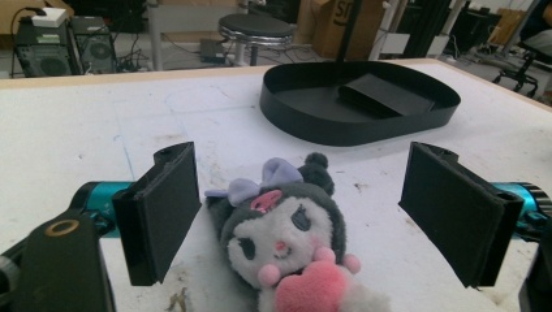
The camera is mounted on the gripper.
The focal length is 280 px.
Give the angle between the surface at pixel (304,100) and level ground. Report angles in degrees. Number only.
2
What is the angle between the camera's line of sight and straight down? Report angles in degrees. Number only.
53
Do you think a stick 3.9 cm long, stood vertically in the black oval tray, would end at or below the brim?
Nope.
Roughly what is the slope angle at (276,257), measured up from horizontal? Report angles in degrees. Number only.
38
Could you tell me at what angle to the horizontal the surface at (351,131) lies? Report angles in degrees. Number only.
88
